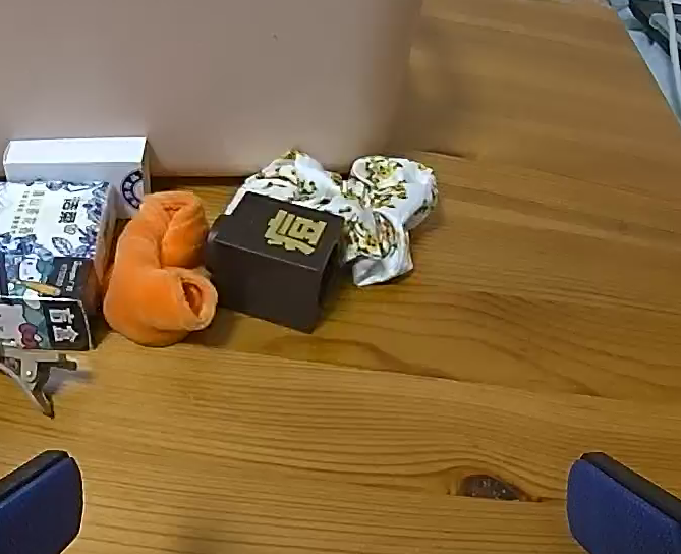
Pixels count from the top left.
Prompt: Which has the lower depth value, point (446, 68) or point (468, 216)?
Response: point (468, 216)

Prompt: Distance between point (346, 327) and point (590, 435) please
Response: 9.7 centimeters

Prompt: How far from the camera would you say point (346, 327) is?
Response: 28.1 centimeters

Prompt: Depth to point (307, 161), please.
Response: 31.6 centimeters

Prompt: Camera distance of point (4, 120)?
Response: 28.8 centimeters

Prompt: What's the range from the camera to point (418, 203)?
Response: 30.7 centimeters

